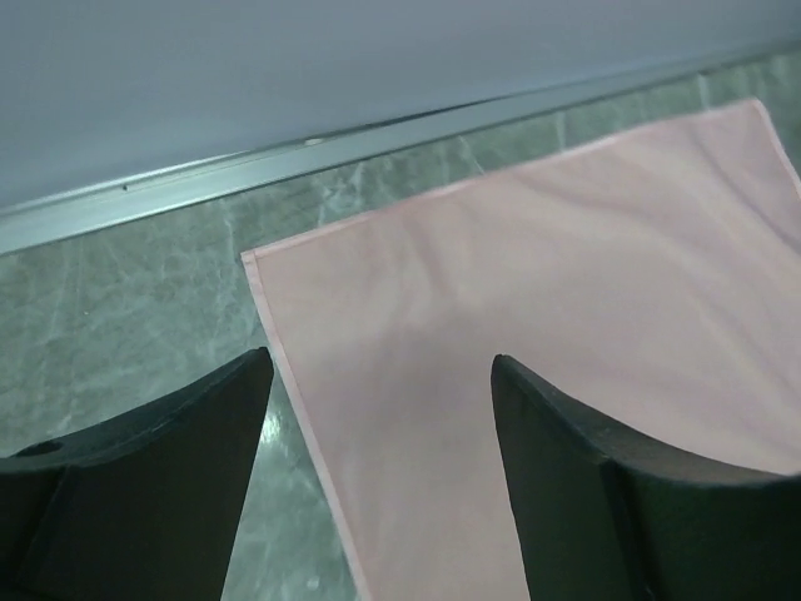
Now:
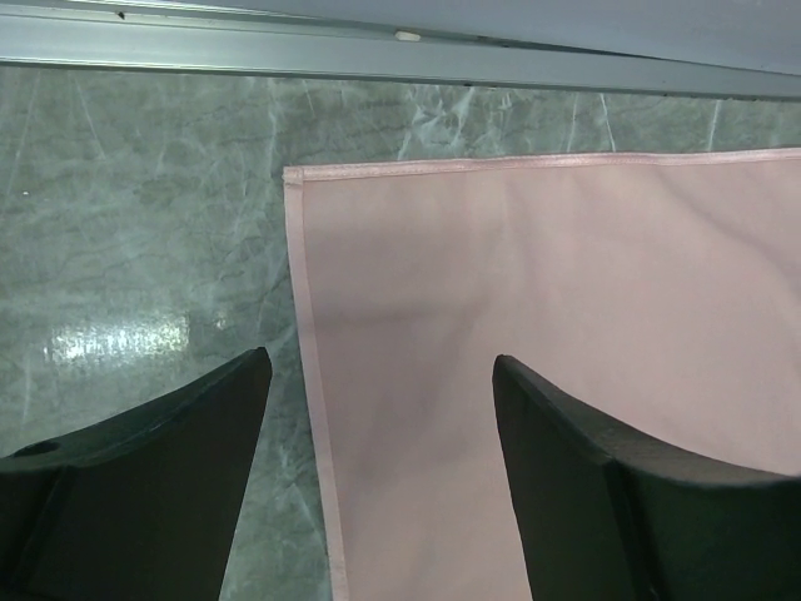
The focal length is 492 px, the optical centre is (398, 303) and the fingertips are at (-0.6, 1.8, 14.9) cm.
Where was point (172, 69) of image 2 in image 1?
[158, 212]
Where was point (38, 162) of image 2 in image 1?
[90, 292]
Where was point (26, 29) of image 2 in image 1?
[72, 215]
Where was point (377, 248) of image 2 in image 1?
[318, 290]
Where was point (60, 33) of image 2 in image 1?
[91, 211]
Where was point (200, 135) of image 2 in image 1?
[184, 248]
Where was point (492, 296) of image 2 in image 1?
[413, 305]
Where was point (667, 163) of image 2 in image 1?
[530, 169]
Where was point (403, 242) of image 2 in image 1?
[336, 281]
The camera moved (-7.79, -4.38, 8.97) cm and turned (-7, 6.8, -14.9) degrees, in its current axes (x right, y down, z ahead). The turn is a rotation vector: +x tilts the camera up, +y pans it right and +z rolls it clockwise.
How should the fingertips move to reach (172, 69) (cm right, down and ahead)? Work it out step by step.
In image 1: (158, 212)
Lens distortion: small
Without the rotation = (158, 212) rotated by (7, -6.8, 14.9) degrees = (114, 66)
Shift in x = 114 − 172 = -58 px
Pixels from centre = 114 − 398 = -284 px
Depth = (focal length × move right − pixels from centre × move ahead) / shift = (492 × (-7.79) − (-284) × 8.97) / (-58) = (-3832.68 − (-2547.48)) / (-58) = -1285.2 / (-58) = 22.2 cm
Right of the camera ≈ -10.3 cm
Down from the camera ≈ -10.7 cm
From the fingertips = (right, down, depth) − fingertips = (-10.3, -10.7, 22.2) − (-0.6, 1.8, 14.9) = (-9.7, -12.5, 7.3) cm
Between the fingers? no
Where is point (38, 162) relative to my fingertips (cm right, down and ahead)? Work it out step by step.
In image 1: (90, 292)
Lens distortion: small
Without the rotation = (90, 292) rotated by (7, -6.8, 14.9) degrees = (18, 132)
Shift in y = 132 − 162 = -30 px
Pixels from centre = 132 − 303 = -171 px
Depth = (focal length × move down − pixels from centre × move ahead) / shift = (492 × (-4.38) − (-171) × 8.97) / (-30) = (-2154.96 − (-1533.87)) / (-30) = -621.09 / (-30) = 20.7 cm
Right of the camera ≈ -15.4 cm
Down from the camera ≈ -6.0 cm
From the fingertips = (right, down, depth) − fingertips = (-15.4, -6.0, 20.7) − (-0.6, 1.8, 14.9) = (-14.8, -7.8, 5.8) cm
Between the fingers? no
